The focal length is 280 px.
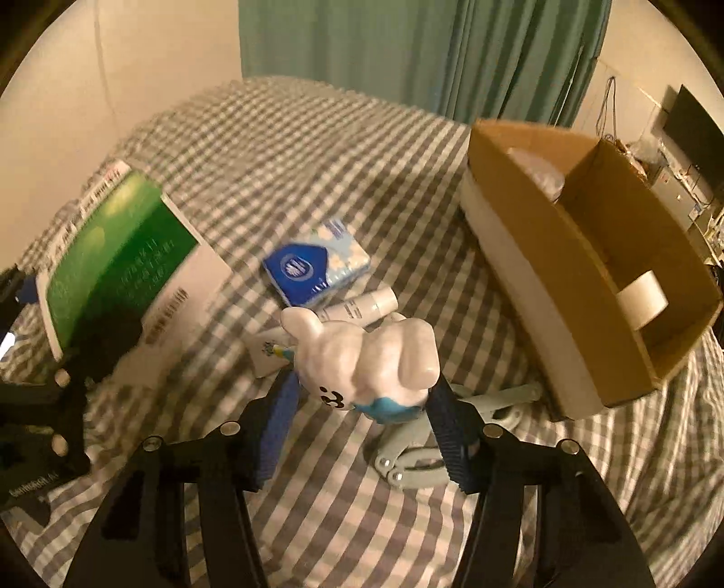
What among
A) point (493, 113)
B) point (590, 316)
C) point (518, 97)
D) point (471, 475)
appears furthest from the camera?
point (493, 113)

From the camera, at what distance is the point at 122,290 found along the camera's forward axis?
0.263 feet

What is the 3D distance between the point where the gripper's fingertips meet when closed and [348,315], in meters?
0.066

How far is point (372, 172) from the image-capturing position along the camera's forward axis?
272mm

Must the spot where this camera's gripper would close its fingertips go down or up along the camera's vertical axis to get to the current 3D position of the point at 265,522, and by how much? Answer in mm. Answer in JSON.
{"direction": "down", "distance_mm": 85}

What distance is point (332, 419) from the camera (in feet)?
0.527

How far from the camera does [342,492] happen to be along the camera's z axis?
12.4 cm

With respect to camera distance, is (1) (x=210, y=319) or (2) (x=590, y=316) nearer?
(2) (x=590, y=316)

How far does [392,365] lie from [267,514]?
116 millimetres

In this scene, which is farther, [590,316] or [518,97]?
[518,97]

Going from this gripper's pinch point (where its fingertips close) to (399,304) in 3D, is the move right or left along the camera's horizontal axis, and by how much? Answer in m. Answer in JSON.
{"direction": "right", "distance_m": 0.027}

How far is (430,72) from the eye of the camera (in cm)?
119.4

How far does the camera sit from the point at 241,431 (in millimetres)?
73

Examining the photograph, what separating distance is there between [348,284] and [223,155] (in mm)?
252

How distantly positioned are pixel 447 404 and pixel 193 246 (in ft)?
0.385

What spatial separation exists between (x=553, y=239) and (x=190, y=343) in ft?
0.781

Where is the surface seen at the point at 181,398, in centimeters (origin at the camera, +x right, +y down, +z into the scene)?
(-12.0, 6.4, 14.9)

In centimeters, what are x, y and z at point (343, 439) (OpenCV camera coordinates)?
(-1.1, 8.1, 15.2)

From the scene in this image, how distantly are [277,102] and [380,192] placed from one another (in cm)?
26.3

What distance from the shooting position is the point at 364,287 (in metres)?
0.212

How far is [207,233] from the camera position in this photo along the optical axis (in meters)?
0.212

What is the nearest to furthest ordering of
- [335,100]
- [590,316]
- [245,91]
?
[590,316], [245,91], [335,100]

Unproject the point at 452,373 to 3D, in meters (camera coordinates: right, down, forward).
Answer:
(0.060, 0.048, 0.176)

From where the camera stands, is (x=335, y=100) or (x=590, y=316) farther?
(x=335, y=100)

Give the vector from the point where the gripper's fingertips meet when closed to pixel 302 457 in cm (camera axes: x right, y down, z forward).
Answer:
(-3.5, 5.2, 1.0)

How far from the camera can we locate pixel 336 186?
259 millimetres

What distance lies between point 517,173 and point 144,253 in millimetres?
198
